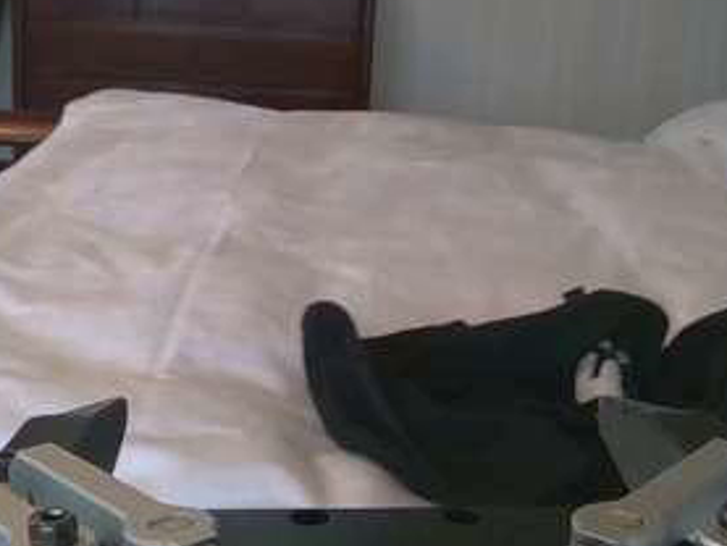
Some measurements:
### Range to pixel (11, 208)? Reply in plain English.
About 1.04 meters.

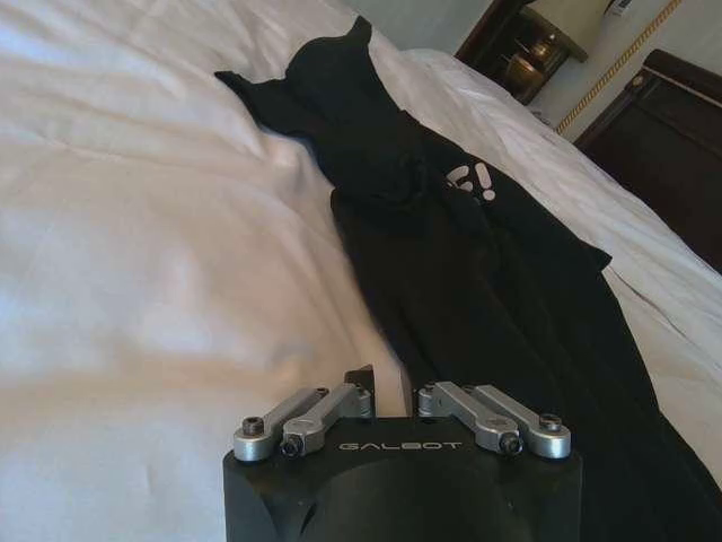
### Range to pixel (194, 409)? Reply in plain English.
About 0.15 meters.

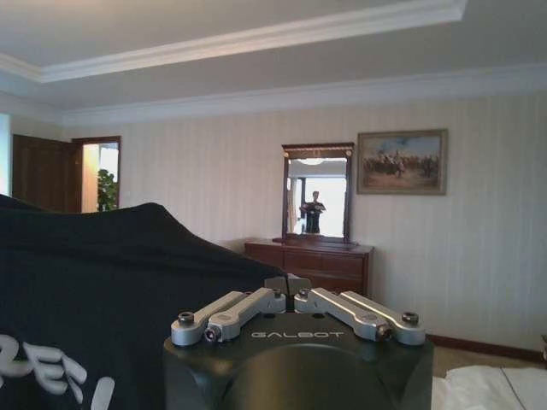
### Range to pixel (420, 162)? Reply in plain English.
About 3.12 meters.

